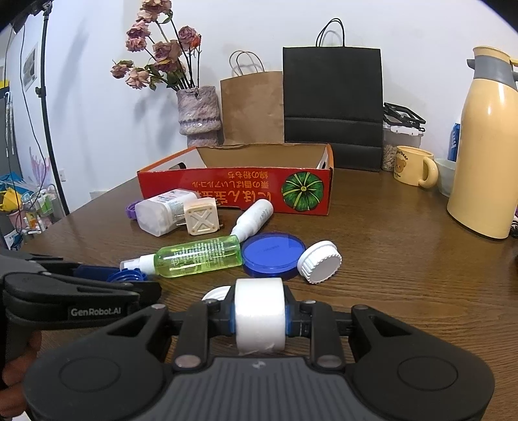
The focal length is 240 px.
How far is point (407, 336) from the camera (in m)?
0.060
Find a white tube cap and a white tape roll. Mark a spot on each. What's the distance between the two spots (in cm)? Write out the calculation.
White tube cap: pixel (320, 260), depth ≈ 20.0 cm
White tape roll: pixel (258, 297), depth ≈ 10.7 cm
Difference across the image ≈ 5.3 cm
Depth difference = 20.0 − 10.7 = 9.3 cm
Total distance = √(difference across the image² + depth difference²) = √(5.3² + 9.3²) = 10.7 cm
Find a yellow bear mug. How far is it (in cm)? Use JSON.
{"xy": [414, 168], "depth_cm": 44.4}
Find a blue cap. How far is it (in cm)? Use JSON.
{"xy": [270, 255], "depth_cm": 24.4}
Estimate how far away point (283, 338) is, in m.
0.100
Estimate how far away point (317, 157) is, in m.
0.516
